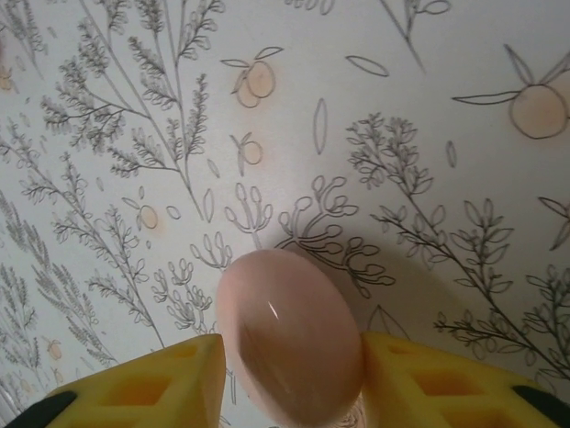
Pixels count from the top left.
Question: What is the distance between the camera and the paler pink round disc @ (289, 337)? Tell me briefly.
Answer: Depth: 8.1 cm.

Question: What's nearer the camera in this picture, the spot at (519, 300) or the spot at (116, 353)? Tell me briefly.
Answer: It's the spot at (519, 300).

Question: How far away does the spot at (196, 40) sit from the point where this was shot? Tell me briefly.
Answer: Roughly 10.4 cm from the viewpoint.

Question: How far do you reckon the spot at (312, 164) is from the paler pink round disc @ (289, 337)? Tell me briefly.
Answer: Roughly 4.5 cm in a straight line.

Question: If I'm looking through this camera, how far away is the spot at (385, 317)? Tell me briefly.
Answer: That's 10.0 cm.

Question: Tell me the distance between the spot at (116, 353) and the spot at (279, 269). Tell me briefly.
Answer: About 13.1 cm apart.

